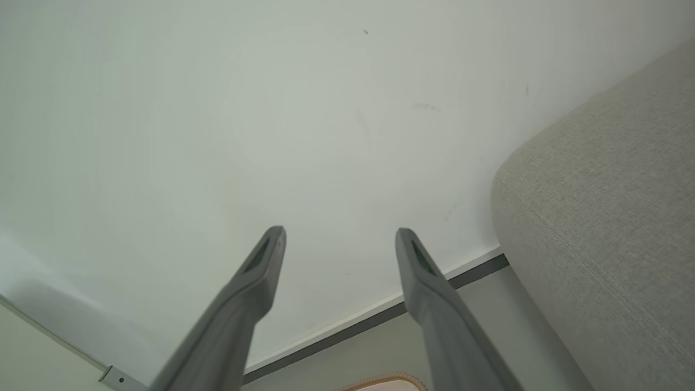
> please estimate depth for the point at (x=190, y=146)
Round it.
56 centimetres.
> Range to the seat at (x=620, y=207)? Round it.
24 centimetres.
